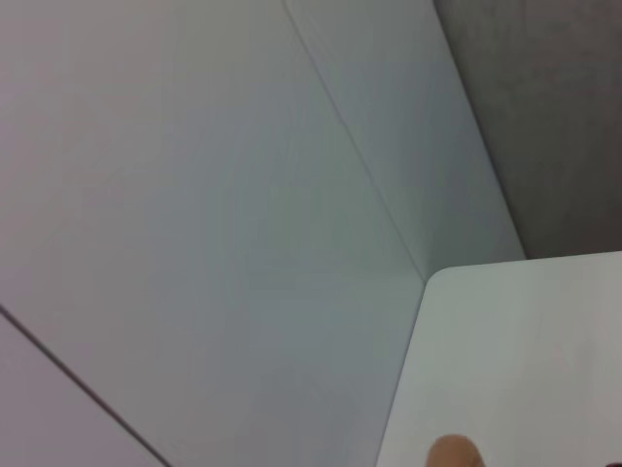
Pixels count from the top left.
Who's farther from the camera here, point (232,193) or point (480,363)?
Point (480,363), I'd say.
what's the real distance point (528,64) to point (46,34)
I get 24.9 inches.
Which is the far one, point (398,97) or point (528,64)?
I think point (528,64).
How far is point (521,74) from where the picture was taken?
31.1 inches, roughly.
Next: depth of point (369,128) minus depth of point (46,34).
About 11.2 inches further away.
How far apart are point (398,97) and point (521,74) in real space, point to point?
Around 8.7 inches, point to point.
What is the true 3D distance from point (369,128) to point (232,193)?
I get 8.9 inches.
